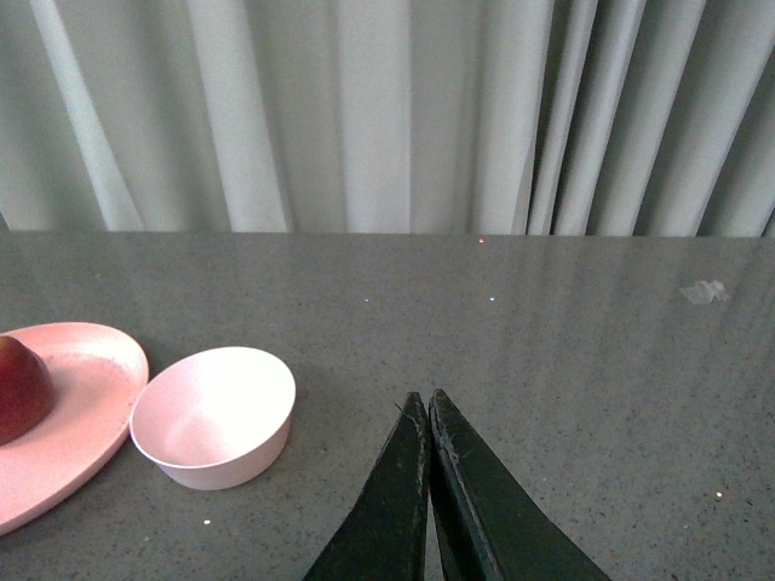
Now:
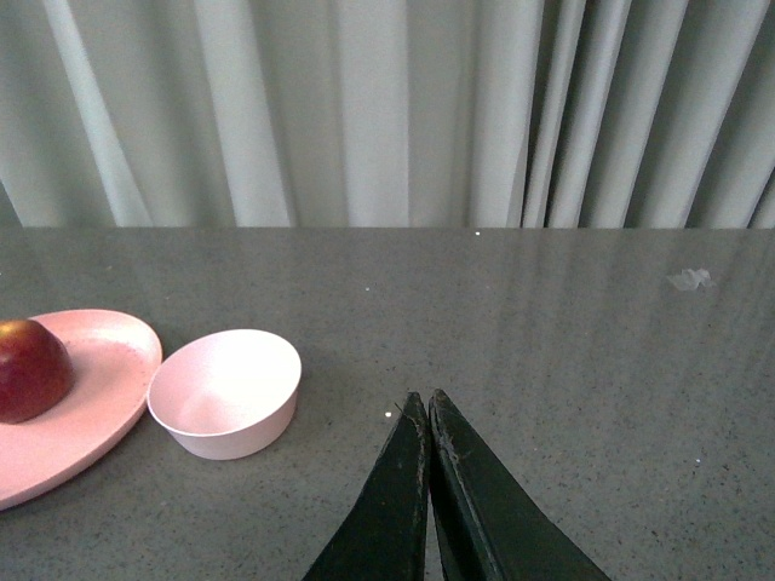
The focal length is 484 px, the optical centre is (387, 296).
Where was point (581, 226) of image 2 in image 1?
[589, 234]
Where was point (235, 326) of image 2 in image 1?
[227, 340]
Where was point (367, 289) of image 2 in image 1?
[366, 301]
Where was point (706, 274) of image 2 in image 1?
[721, 286]
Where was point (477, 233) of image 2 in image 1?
[481, 240]
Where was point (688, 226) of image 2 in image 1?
[700, 235]
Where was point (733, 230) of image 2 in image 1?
[747, 239]
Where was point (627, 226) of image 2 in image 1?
[637, 234]
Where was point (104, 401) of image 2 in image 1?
[87, 422]
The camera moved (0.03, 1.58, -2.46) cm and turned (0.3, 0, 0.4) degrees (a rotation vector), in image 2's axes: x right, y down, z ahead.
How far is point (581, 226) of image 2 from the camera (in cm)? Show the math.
Same point in image 1: (589, 234)
Lens distortion: small
Without the rotation = (589, 234) rotated by (-0.3, 0, -0.4) degrees = (588, 235)
Shift in y = 235 - 226 = 9 px, too small to triangulate
Depth by eye ≈ 72.9 cm
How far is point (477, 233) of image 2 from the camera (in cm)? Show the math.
Same point in image 1: (481, 240)
Lens distortion: small
Without the rotation = (481, 240) rotated by (-0.3, 0, -0.4) degrees = (481, 242)
Shift in y = 242 - 233 = 9 px, too small to triangulate
Depth by eye ≈ 71.4 cm
